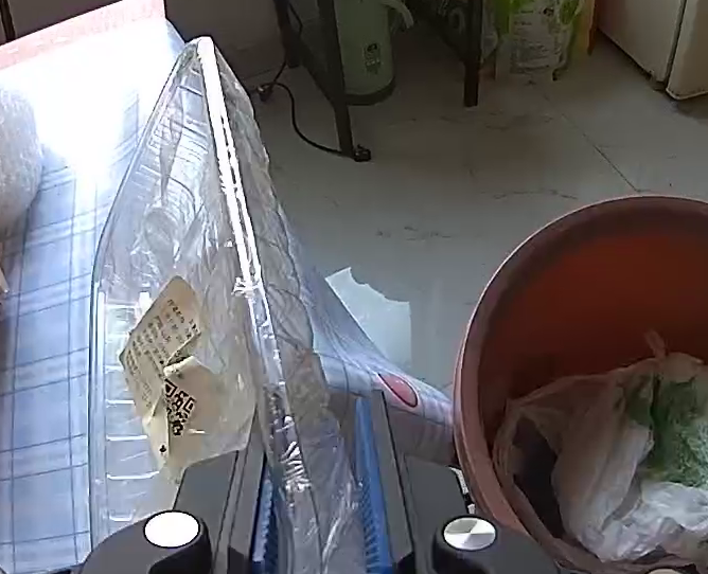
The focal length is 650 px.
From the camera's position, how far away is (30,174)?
15.07 inches

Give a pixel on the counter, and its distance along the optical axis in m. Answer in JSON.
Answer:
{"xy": [67, 383], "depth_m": 0.312}

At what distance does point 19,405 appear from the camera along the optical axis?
30.8 centimetres

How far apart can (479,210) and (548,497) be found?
932 mm

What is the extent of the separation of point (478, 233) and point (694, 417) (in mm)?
884

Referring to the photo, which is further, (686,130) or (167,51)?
(686,130)

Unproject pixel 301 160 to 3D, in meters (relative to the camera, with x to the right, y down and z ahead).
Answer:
(-0.114, -0.277, 1.415)

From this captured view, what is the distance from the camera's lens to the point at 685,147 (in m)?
1.331

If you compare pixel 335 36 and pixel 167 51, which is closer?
pixel 167 51

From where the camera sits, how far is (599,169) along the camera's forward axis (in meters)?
1.321

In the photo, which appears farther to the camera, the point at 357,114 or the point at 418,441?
the point at 357,114

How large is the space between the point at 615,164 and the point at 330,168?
2.049ft

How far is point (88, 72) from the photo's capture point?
0.472m

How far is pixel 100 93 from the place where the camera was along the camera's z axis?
451mm

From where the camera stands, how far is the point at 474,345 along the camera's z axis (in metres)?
0.333

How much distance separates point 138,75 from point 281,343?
0.410 metres

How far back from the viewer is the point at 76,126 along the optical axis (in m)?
0.433

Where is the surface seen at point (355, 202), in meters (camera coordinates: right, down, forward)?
(0.004, -0.172, 1.330)

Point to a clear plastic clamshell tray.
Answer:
[205,277]
